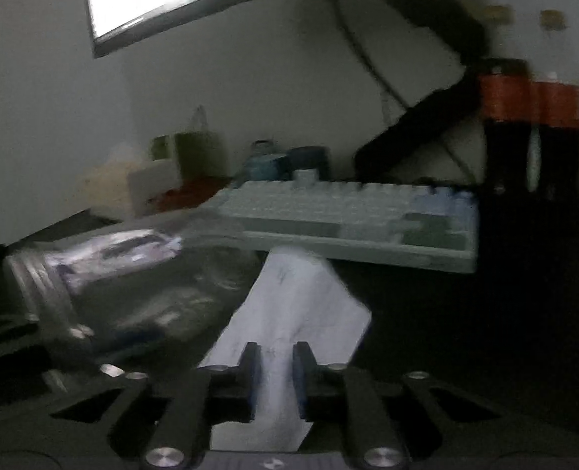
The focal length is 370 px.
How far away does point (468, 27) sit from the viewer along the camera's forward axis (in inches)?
15.74

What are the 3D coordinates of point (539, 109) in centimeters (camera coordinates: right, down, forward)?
(25.9, -13.3, 30.5)

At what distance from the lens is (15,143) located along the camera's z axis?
3.348 ft

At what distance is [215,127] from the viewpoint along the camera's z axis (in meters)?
0.694

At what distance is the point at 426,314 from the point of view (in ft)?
0.758

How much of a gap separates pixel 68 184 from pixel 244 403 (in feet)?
3.770

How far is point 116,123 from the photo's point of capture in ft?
2.660

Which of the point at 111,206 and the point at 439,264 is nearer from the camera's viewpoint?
the point at 439,264

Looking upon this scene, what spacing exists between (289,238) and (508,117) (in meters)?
0.261

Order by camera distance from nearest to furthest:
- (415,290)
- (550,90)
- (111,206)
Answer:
(415,290)
(550,90)
(111,206)

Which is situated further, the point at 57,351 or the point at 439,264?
the point at 439,264

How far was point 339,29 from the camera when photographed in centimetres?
52.0

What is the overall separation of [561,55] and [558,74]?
2.3 cm

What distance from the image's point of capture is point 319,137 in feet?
1.994

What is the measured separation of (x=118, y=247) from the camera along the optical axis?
0.171 m

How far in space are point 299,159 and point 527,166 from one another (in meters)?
0.297

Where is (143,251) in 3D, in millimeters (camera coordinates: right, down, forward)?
(-74, 8, 179)

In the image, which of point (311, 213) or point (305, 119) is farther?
point (305, 119)

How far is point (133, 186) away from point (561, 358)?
1.630 feet

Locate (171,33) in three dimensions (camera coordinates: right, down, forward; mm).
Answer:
(-236, -419, 656)

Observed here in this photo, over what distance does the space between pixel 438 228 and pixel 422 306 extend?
0.096 metres

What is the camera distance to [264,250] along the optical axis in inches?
13.87

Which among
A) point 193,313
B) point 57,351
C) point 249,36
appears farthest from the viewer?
point 249,36
